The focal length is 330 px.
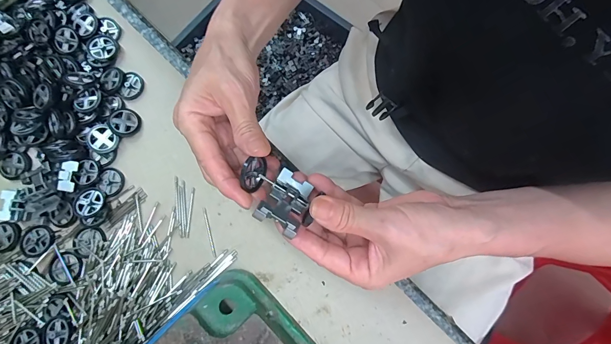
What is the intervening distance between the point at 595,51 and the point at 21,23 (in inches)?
18.45

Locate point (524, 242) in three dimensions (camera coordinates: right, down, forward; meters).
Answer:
(0.158, 0.051, 0.237)

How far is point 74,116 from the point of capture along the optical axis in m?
0.31

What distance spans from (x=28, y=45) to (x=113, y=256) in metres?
0.22

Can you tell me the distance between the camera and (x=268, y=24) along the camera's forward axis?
289 mm

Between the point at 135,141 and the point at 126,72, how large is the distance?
7.0 centimetres

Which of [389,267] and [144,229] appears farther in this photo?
[144,229]

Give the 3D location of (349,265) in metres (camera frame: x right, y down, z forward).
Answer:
(0.031, 0.066, 0.229)

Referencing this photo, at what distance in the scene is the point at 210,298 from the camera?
0.26 meters

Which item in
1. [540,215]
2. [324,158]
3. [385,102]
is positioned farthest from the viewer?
[324,158]

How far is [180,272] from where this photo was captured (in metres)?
0.28

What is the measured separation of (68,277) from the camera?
28.6 centimetres

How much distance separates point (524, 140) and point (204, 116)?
32.3 centimetres

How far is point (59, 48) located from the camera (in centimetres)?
32.4

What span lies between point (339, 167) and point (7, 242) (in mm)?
388

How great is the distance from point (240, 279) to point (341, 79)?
1.027 ft

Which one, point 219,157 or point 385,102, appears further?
point 385,102

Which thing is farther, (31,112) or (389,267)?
(31,112)

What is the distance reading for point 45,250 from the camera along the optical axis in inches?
11.38

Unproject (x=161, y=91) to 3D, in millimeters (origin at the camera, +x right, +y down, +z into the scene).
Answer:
(-143, -79, 324)

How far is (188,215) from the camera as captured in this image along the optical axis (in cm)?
29.6

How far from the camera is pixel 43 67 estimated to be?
1.010 feet

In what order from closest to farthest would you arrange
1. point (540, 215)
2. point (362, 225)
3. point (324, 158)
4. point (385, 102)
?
point (362, 225) < point (540, 215) < point (385, 102) < point (324, 158)
